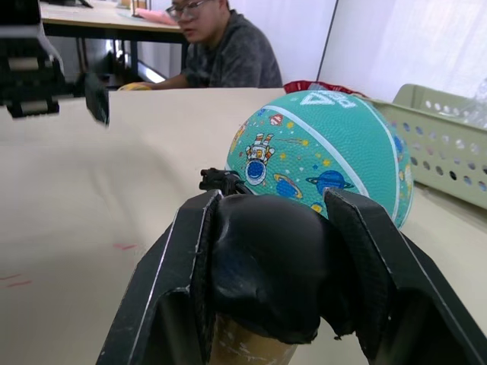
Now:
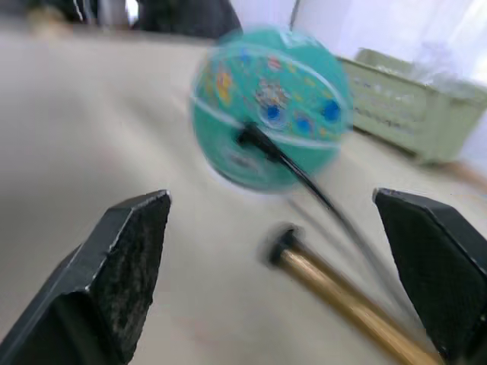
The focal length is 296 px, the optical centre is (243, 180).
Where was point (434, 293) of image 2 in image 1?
on the gripper
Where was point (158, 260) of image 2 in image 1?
on the gripper
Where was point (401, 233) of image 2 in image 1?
on the gripper
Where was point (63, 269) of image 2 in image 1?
on the gripper
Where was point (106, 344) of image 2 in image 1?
on the gripper
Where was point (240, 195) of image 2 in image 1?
hidden
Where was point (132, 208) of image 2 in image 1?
on the gripper
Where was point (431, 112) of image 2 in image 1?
out of view
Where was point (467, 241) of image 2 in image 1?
on the gripper
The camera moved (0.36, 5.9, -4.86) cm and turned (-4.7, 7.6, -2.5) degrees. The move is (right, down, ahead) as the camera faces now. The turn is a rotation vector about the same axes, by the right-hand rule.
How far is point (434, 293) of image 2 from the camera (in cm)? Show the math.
Same point in image 1: it moves with the camera, so can't triangulate
Depth by eye ≈ 7.1 cm
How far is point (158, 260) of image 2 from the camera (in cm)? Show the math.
Same point in image 1: it moves with the camera, so can't triangulate
Depth by eye ≈ 8.7 cm
